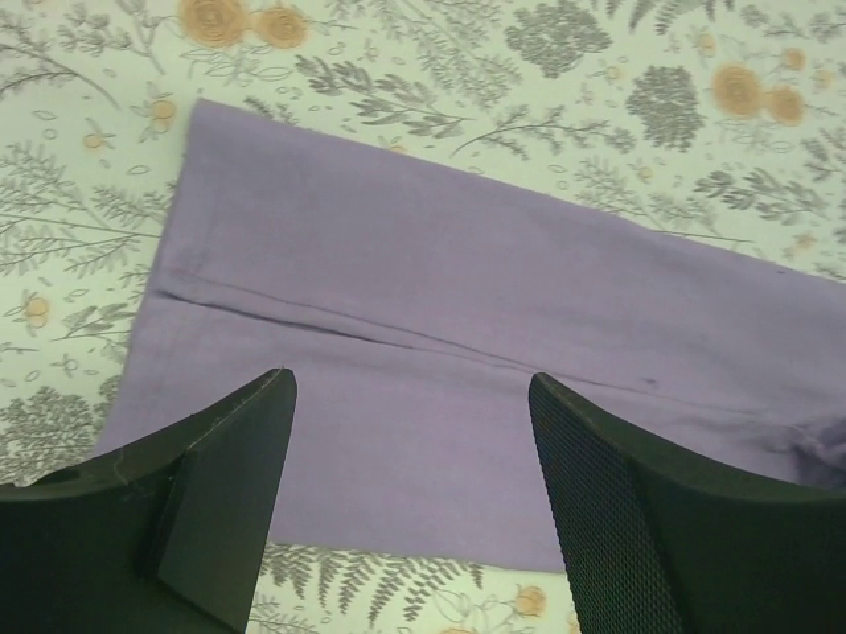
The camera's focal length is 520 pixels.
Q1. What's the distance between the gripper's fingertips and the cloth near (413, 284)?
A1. About 0.168 metres

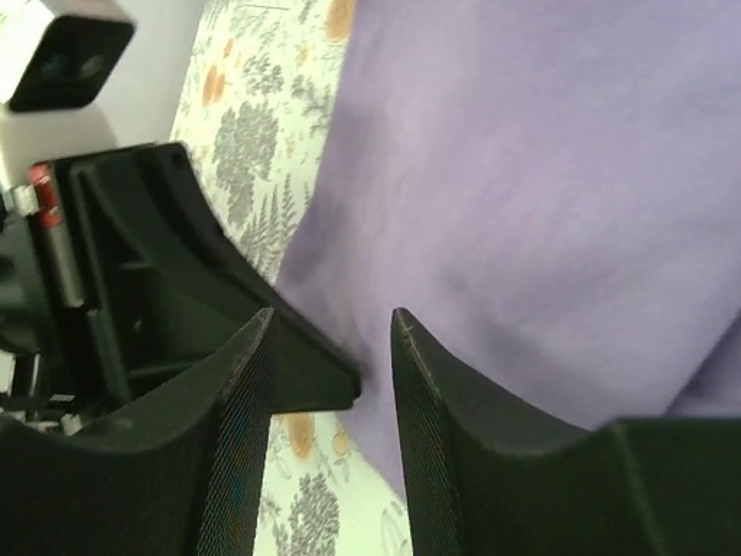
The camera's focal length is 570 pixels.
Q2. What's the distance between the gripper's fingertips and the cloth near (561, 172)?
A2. About 0.075 metres

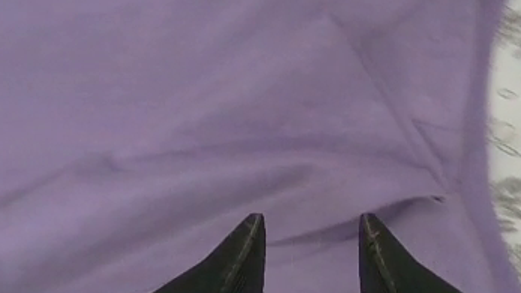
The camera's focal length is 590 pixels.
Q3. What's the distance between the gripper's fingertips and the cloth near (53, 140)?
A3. About 0.165 metres

